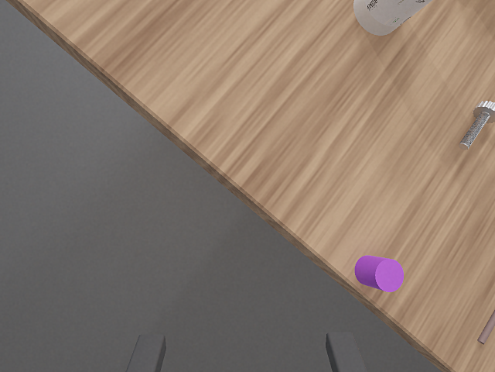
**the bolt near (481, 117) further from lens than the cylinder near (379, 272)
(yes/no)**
yes

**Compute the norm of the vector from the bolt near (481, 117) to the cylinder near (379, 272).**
I get 0.163 m.

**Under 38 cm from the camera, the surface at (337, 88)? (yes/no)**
yes

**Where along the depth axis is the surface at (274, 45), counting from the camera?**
0.273 m, roughly.

